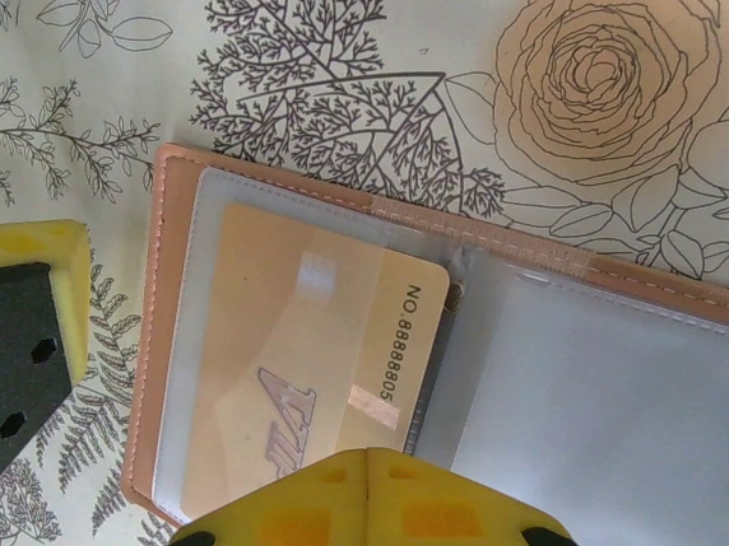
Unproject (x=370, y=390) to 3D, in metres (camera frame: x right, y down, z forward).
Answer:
(0.001, 0.025, 0.108)

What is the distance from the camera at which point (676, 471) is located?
0.294 feet

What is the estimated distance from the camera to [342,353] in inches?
4.32

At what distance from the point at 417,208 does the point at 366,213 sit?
0.44 inches

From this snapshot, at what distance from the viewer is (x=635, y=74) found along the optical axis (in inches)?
3.42

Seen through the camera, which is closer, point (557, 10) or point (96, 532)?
point (557, 10)

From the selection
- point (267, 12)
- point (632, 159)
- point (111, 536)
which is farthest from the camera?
point (111, 536)

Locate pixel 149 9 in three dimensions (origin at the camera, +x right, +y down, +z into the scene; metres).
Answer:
(-0.055, -0.067, 0.126)

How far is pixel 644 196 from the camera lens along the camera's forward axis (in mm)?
88

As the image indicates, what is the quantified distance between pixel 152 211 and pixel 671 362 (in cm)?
12.2

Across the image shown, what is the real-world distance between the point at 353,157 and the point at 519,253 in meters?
0.04

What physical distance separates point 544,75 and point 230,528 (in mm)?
91

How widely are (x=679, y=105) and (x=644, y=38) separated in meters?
0.01

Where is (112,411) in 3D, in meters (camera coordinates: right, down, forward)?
(-0.077, 0.043, 0.150)

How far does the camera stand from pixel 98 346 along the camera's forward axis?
14.9 cm

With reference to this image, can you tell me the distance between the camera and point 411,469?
0.08 m

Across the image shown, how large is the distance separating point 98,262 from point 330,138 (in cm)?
8.3

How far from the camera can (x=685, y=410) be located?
88 mm

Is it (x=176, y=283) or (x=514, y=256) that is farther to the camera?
(x=176, y=283)

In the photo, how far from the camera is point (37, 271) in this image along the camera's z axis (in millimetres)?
99

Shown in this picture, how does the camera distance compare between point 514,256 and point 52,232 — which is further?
point 52,232

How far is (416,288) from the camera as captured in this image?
0.10 metres

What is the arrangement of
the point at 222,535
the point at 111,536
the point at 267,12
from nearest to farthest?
the point at 222,535
the point at 267,12
the point at 111,536
